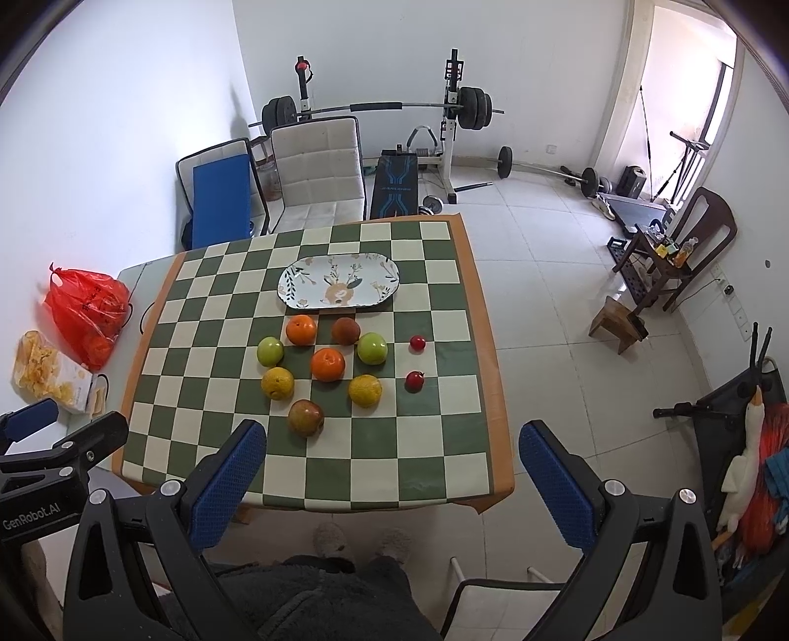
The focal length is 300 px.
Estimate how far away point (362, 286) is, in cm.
67.4
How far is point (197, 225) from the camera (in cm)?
112.1
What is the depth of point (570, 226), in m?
1.939
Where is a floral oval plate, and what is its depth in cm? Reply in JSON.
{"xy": [340, 279], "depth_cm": 68.7}
